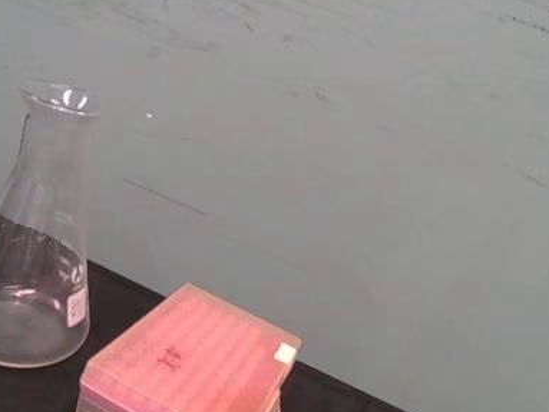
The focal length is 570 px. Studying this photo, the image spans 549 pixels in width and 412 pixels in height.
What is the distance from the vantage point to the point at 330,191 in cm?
66.9

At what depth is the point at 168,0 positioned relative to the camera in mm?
668

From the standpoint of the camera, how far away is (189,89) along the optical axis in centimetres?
68.5

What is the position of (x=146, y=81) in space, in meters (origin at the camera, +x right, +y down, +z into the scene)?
(-0.157, -0.151, 0.697)

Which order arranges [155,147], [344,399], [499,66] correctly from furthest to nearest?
1. [155,147]
2. [499,66]
3. [344,399]

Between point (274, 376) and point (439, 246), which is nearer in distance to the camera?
point (274, 376)

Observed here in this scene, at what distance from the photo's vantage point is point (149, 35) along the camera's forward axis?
2.238 feet

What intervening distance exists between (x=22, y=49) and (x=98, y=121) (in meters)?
0.137

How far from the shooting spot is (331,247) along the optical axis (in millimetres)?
684

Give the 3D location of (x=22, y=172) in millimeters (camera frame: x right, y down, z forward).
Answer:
(-133, -18, 290)

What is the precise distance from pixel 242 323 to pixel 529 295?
16.53 inches

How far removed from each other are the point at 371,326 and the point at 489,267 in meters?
0.151

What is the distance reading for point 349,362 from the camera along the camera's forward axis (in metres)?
0.714

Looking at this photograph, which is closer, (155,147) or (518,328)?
(518,328)

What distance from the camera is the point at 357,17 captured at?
24.48 inches

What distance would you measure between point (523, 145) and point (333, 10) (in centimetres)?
24.1

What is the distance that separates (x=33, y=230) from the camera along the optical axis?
29.5 centimetres

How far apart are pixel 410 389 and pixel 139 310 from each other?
1.398 ft

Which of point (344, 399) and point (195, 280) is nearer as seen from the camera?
point (344, 399)

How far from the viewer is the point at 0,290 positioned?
0.298 meters

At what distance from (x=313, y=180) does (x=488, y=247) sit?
20.5cm

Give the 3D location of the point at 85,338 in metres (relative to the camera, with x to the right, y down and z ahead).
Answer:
(-0.118, 0.082, 0.335)

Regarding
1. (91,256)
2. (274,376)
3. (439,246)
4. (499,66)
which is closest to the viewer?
(274,376)
